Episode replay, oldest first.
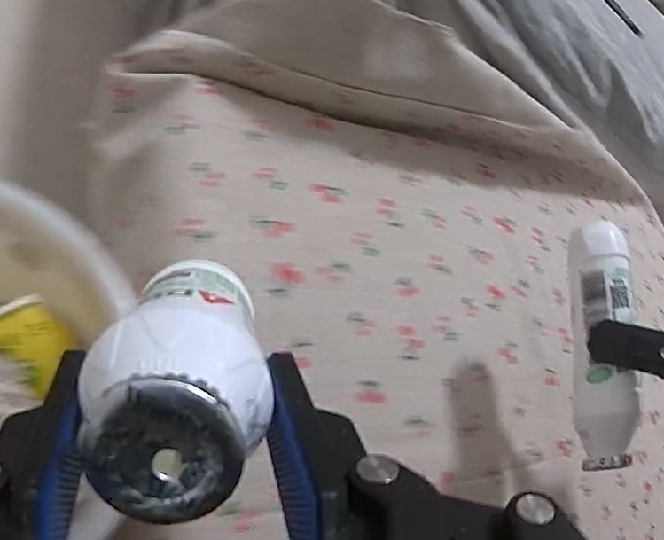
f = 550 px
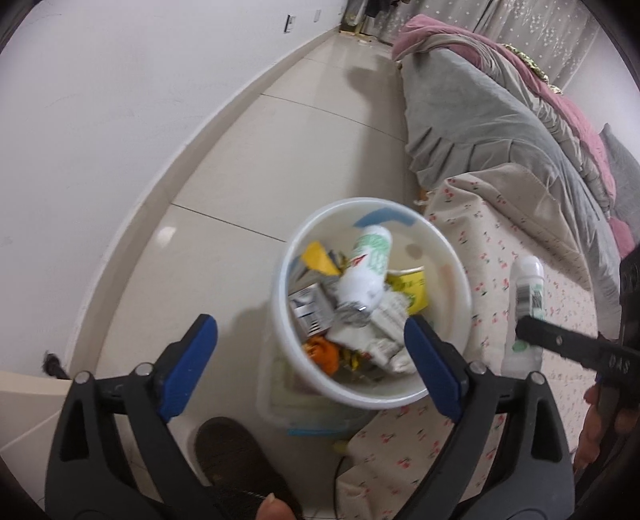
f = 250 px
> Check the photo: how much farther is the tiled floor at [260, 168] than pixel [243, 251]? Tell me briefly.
Close to 11.0cm.
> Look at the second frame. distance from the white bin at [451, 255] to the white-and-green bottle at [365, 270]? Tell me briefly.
Just about 9.9cm.
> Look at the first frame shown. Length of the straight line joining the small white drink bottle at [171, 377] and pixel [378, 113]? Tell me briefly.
Roughly 26.2cm in a straight line.
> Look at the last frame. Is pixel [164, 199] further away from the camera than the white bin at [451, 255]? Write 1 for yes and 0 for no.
1
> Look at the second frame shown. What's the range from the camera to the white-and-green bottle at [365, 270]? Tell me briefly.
19.5cm or so.
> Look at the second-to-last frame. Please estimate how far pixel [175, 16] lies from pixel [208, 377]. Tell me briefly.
Just about 43.8cm.
